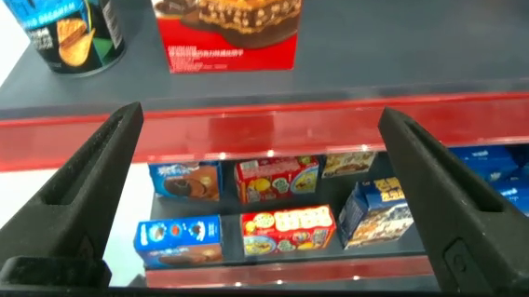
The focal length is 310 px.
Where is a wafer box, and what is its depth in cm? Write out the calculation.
Pixel: (227, 4)
Edges: (156, 17), (300, 17)
Apparent size = 300 − 156 = 144 px
Real size ≈ 9.1 cm
Depth = focal length × real size ÷ apparent size = 310 × 9.1 ÷ 144 = 19.6 cm
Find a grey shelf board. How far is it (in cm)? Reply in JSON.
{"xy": [417, 28], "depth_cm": 26.2}
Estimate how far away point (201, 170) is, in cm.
50.5
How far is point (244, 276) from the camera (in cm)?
49.3
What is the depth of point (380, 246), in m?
0.50
